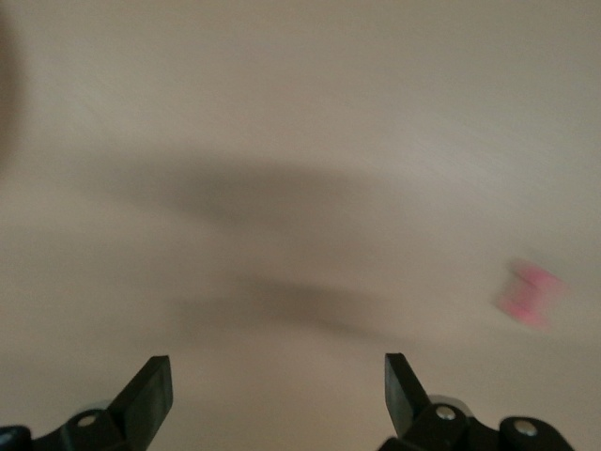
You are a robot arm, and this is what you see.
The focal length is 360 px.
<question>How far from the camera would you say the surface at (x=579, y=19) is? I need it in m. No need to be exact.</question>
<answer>It's about 0.18 m away.</answer>
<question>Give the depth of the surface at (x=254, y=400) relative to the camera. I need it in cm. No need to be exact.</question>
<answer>Roughly 24 cm.</answer>
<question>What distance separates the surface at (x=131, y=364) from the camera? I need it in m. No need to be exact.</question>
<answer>Depth: 0.25 m.</answer>
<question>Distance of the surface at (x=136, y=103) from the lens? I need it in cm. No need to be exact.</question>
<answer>The surface at (x=136, y=103) sits about 22 cm away.</answer>
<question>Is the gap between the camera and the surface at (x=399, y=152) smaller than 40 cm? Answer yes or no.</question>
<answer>Yes</answer>
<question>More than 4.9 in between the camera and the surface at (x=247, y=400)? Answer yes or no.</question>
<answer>Yes</answer>
